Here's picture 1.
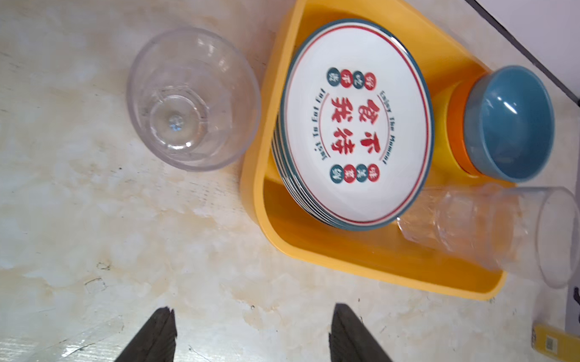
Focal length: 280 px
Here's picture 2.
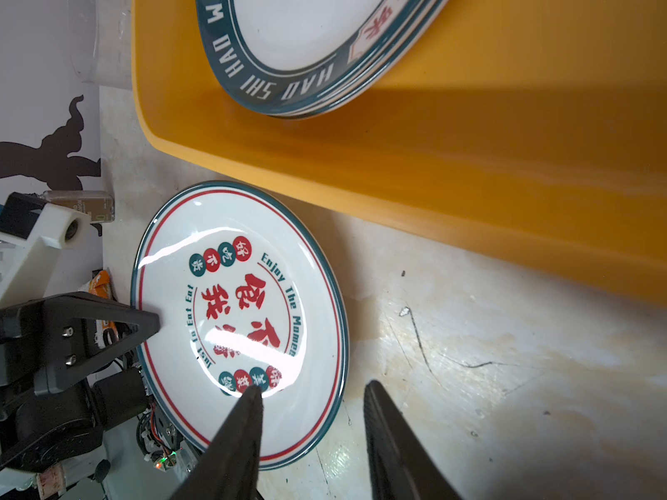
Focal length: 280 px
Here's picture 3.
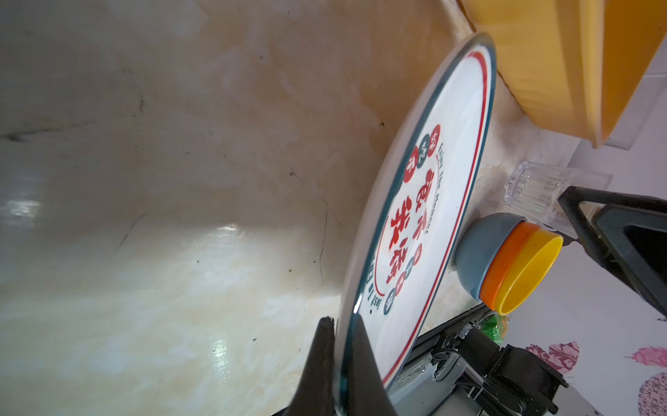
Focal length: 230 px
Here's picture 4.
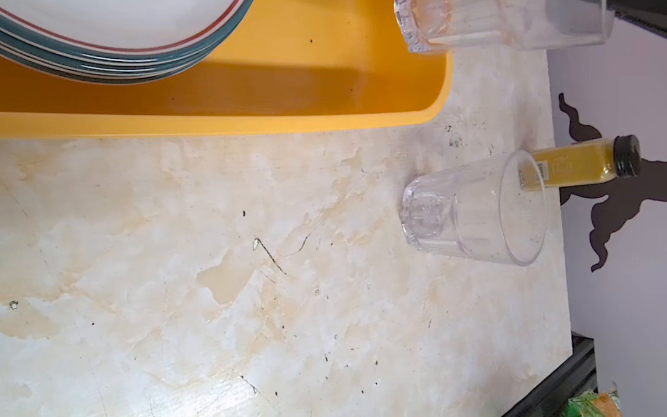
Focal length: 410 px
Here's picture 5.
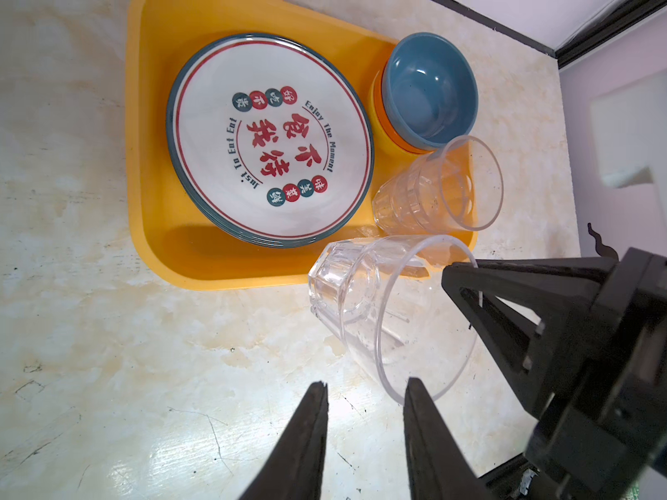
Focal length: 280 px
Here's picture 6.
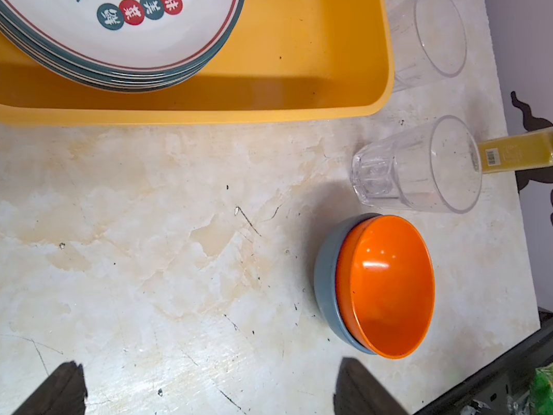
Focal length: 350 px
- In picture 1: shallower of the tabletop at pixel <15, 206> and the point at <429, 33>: tabletop at pixel <15, 206>
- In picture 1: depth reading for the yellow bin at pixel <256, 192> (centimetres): 20.7
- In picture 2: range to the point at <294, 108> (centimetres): 14.1
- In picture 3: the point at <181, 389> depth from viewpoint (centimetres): 12.9
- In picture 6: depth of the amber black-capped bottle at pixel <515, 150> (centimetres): 52.3
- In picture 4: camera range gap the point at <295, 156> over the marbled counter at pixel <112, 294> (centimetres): 10.0
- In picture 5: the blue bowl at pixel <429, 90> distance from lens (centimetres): 32.2
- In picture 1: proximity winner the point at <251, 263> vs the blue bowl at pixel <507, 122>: point at <251, 263>
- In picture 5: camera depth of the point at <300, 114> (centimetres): 30.7
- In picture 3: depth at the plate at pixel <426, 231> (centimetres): 18.9
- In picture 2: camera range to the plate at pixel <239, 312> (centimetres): 22.1
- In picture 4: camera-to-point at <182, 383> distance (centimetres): 22.9
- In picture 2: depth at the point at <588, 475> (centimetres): 13.1
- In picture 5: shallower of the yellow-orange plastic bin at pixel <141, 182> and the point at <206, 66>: yellow-orange plastic bin at pixel <141, 182>
